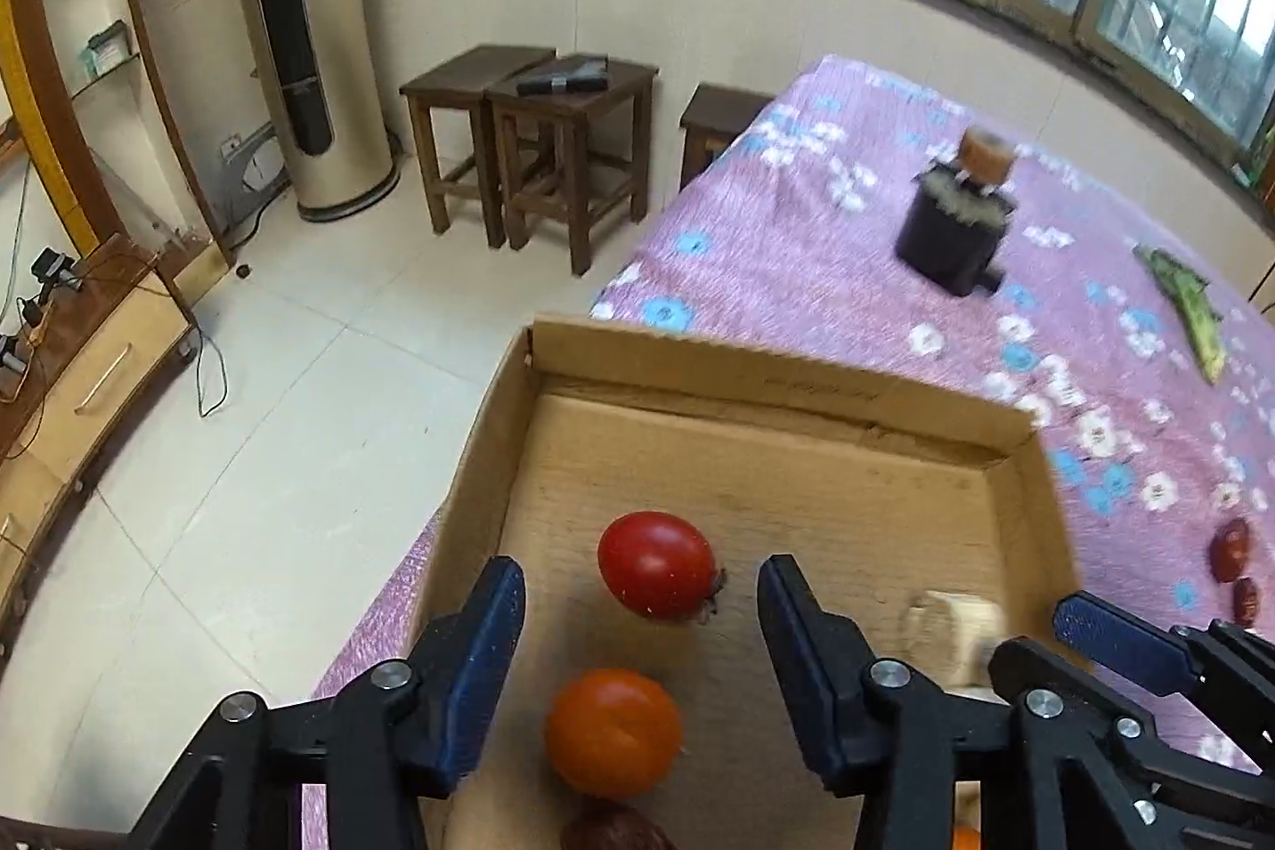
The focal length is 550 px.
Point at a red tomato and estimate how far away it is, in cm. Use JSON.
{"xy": [654, 559], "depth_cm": 13.7}
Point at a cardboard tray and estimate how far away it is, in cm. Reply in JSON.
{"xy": [897, 487], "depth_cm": 19.5}
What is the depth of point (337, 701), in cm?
6.7
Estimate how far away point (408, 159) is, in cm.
171.2
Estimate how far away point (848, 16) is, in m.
0.89
